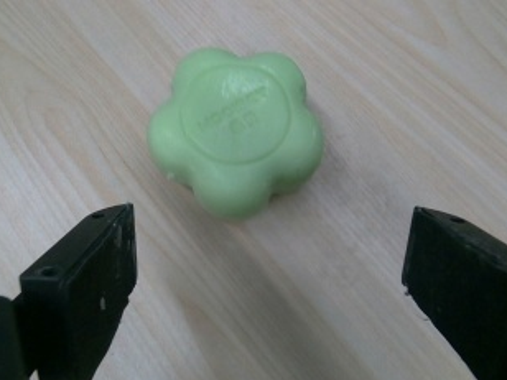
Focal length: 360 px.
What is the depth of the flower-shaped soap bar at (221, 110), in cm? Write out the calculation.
True size ≈ 6.3 cm
Opposite edges: (178, 67), (296, 185)
Size in the image = sqrt((296 - 178)^2 + (185 - 67)^2) = 167 px
Distance = focal length * true size / size in the image = 360 * 6.3 / 167 = 13.6 cm
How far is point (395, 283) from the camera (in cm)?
14.9
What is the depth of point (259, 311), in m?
0.15
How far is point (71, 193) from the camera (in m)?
0.16
